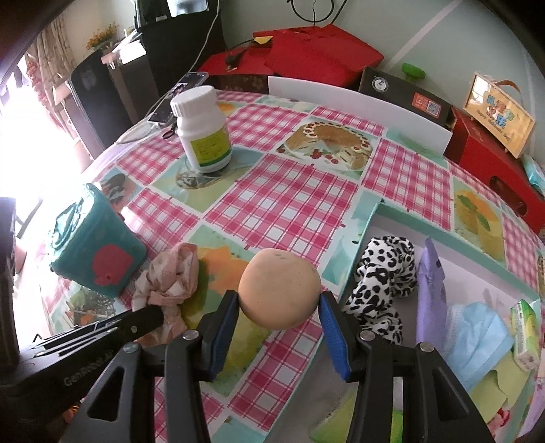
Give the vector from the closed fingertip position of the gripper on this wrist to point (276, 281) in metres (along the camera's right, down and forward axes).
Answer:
(-0.001, -0.013, -0.014)

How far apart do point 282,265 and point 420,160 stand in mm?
275

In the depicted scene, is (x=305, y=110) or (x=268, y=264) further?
(x=305, y=110)

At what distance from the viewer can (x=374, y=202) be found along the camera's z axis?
0.205 metres

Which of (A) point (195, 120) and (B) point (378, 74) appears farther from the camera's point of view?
(B) point (378, 74)

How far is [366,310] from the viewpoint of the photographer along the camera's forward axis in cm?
10.8

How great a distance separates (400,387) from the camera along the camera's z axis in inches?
4.36

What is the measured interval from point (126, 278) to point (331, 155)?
0.917 ft

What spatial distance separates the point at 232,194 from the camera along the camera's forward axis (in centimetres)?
22.3

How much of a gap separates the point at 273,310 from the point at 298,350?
0.055m

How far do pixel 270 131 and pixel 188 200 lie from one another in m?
0.161

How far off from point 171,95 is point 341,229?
464mm

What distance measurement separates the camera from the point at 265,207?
209mm

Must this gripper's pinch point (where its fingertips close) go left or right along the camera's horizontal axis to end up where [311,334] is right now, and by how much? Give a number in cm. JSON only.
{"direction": "right", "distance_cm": 2.5}

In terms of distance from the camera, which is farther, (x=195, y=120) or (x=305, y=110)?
(x=305, y=110)

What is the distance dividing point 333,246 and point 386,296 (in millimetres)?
78

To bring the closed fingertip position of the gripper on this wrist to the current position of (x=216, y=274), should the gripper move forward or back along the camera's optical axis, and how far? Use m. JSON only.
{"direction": "forward", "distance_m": 0.045}

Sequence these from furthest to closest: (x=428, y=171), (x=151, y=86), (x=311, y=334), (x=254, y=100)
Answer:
(x=151, y=86), (x=254, y=100), (x=428, y=171), (x=311, y=334)

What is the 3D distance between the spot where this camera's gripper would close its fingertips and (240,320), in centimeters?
4.5

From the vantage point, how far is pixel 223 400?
0.395 feet

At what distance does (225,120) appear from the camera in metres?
0.208

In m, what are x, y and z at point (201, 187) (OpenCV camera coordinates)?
(-0.090, -0.062, 0.234)

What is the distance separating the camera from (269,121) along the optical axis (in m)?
0.299

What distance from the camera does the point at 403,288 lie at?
0.134 m

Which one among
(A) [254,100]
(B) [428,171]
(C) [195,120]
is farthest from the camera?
(A) [254,100]

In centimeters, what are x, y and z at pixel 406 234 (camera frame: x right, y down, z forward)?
(12.4, -0.5, 17.2)

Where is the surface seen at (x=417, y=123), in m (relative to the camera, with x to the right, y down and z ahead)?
(0.260, -0.214, 0.275)
